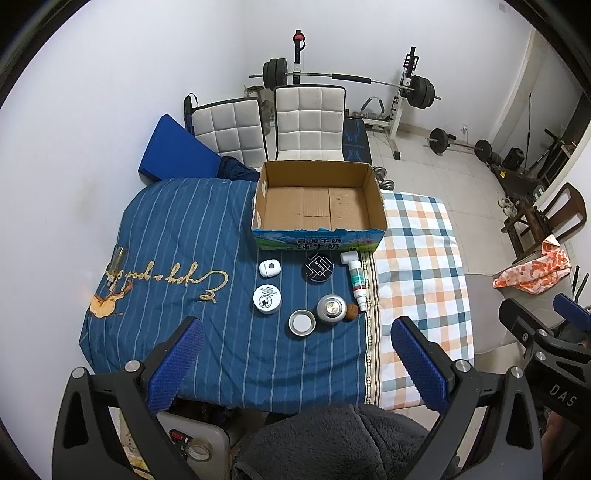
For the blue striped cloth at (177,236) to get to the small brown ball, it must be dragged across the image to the right.
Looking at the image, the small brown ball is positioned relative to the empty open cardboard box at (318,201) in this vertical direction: down.
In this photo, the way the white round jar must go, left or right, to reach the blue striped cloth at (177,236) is left.
